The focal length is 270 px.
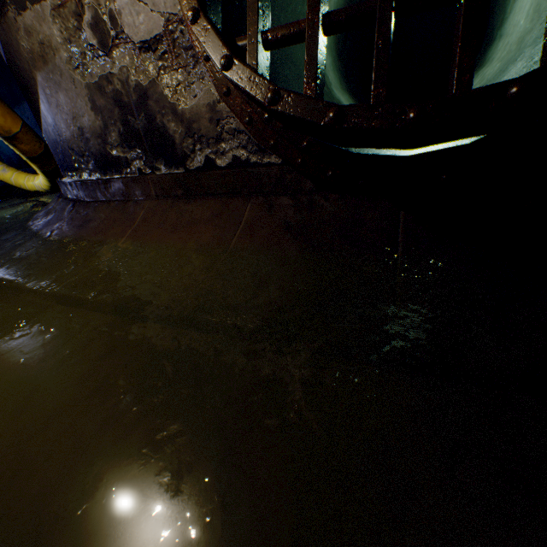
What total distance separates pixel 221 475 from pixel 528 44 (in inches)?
185

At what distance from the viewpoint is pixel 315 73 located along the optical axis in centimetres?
124

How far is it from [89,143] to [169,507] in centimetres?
365

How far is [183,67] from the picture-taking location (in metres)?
2.35

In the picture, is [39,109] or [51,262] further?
[39,109]

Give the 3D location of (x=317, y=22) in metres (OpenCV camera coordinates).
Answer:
(0.19, -1.11, 1.21)

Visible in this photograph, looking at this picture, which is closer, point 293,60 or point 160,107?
point 160,107

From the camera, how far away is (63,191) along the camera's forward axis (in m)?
4.02

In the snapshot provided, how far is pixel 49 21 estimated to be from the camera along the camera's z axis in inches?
101

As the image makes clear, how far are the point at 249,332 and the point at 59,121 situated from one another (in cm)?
352

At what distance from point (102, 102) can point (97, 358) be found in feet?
8.71

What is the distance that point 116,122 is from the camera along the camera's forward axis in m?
2.87

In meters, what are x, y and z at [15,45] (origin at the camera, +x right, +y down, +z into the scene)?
(-2.76, -2.44, 2.93)

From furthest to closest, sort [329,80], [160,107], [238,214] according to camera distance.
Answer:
[329,80] > [160,107] > [238,214]

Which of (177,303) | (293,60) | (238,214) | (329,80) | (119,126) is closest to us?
(177,303)

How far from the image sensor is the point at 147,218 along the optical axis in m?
2.84

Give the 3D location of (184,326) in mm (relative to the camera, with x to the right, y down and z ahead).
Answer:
(-561, 330, 1719)

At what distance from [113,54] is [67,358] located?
8.78 ft

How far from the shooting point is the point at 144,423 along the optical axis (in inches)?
47.3

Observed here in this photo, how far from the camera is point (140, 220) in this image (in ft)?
9.35

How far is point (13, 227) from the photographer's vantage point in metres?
4.11

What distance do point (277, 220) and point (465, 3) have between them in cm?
154
